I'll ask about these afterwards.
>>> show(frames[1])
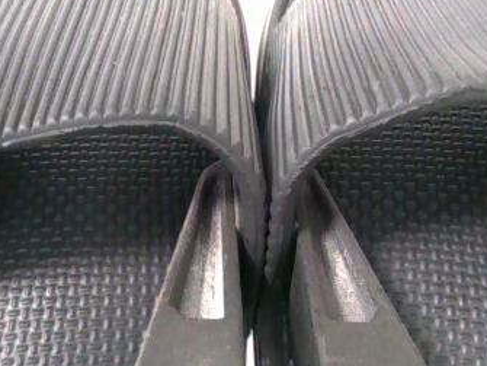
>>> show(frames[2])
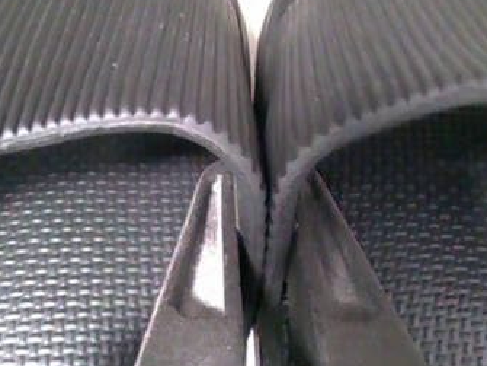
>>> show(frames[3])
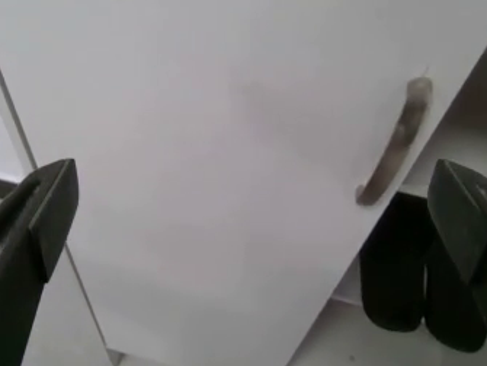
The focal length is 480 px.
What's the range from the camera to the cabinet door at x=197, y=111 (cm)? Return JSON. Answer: {"value_cm": 28.8}
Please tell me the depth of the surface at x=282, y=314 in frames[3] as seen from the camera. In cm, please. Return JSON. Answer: {"value_cm": 48.4}
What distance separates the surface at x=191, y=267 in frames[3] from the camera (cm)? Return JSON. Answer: {"value_cm": 44.7}
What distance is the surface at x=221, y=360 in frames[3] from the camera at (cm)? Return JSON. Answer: {"value_cm": 64.6}
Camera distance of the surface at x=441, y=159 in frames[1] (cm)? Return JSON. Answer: {"value_cm": 12.4}
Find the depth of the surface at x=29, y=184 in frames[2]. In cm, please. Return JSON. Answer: {"value_cm": 12.1}
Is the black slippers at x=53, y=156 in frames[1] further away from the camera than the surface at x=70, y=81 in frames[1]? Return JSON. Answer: {"value": true}
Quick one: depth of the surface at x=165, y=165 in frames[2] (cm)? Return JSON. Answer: {"value_cm": 12.8}
